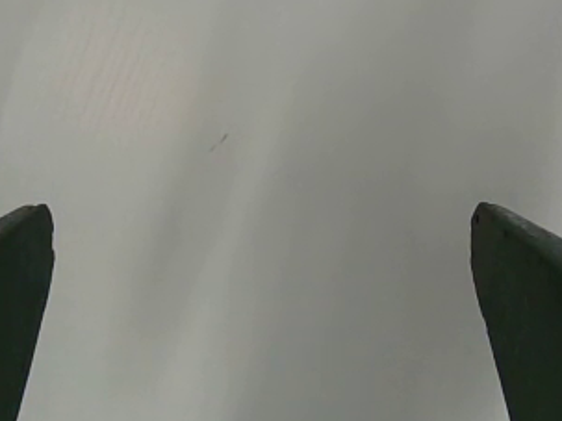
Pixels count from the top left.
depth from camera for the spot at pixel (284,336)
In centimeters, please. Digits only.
29.5
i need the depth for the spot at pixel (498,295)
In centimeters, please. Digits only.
13.6
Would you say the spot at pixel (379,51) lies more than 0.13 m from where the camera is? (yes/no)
yes
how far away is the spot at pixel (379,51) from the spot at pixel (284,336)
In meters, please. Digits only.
0.126
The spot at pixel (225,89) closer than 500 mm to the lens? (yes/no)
yes
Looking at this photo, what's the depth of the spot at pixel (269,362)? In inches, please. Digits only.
11.6
